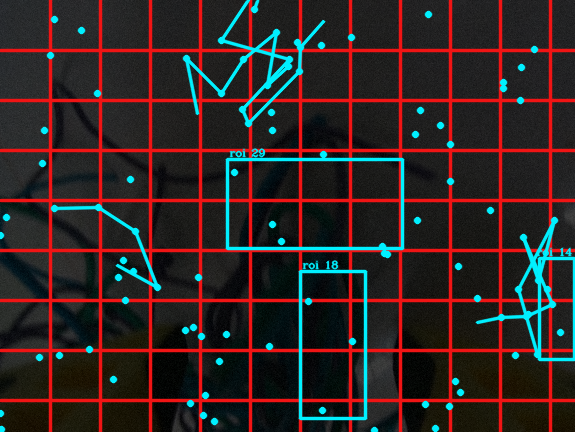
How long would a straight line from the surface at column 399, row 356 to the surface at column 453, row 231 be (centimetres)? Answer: 3.6 cm
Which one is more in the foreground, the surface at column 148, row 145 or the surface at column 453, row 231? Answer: the surface at column 453, row 231
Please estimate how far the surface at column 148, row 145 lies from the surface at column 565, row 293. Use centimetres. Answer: 11.7 cm
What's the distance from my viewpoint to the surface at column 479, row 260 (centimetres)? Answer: 8.4 cm
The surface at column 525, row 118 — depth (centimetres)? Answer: 7.1 cm
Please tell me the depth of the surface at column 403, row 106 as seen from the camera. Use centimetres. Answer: 7.9 cm
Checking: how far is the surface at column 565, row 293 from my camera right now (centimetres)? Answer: 7.9 cm
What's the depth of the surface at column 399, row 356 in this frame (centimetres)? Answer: 9.2 cm
